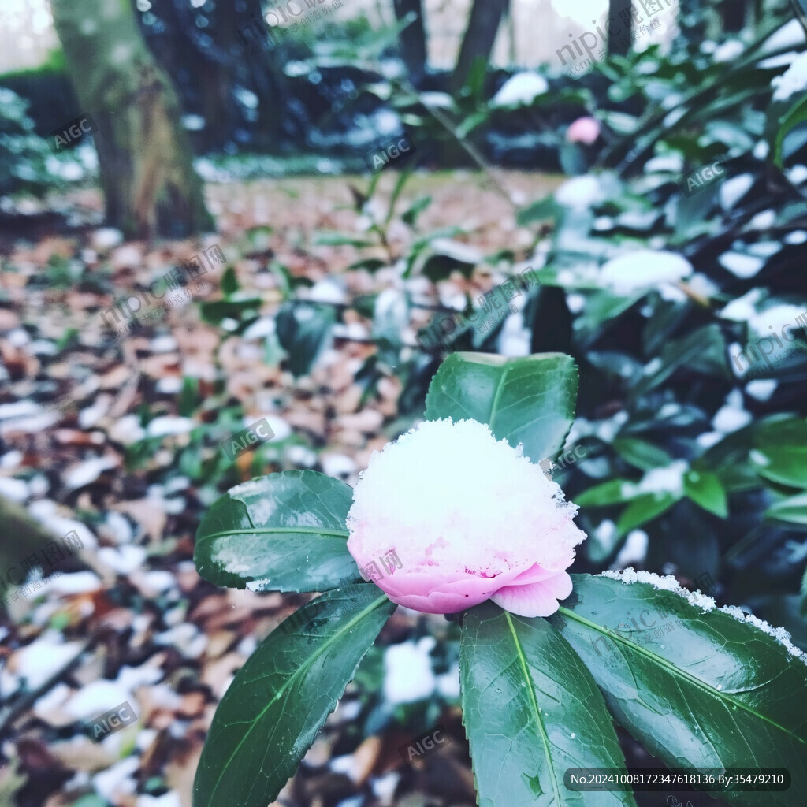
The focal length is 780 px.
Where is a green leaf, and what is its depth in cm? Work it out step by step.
Position in the image: (277, 533)
Edges: (194, 552), (343, 522)
Span in pixels = sqrt((343 - 194)**2 + (552 - 522)**2) = 152 px
Physical span ~ 4.6 cm
Distance = focal length * physical span / span in pixels = 780 * 4.6 / 152 = 23.6 cm
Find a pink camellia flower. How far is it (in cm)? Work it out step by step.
Position in the image: (462, 524)
Edges: (355, 489), (571, 561)
Span in pixels = sqrt((571 - 355)**2 + (561 - 489)**2) = 228 px
Physical span ~ 6.0 cm
Distance = focal length * physical span / span in pixels = 780 * 6.0 / 228 = 20.5 cm
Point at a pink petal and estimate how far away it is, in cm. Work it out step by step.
Position in the image: (534, 596)
Edges: (497, 604), (570, 589)
Span in pixels = sqrt((570 - 497)**2 + (604 - 589)**2) = 75 px
Physical span ~ 2.0 cm
Distance = focal length * physical span / span in pixels = 780 * 2.0 / 75 = 20.8 cm
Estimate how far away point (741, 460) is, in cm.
35.1
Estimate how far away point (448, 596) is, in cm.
19.3
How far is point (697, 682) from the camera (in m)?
0.200
